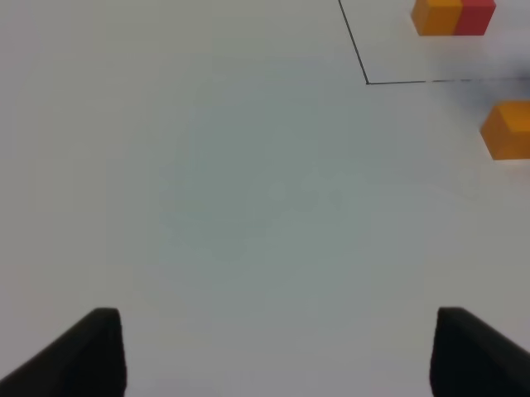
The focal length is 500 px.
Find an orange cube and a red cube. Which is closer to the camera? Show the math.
Orange cube: at (505, 131), depth ≈ 43.9 cm
Red cube: at (477, 11), depth ≈ 55.4 cm
Depths: 43.9 < 55.4
Closer: orange cube
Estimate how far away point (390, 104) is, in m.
0.500
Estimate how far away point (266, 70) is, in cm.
52.7
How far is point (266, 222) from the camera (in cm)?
41.0
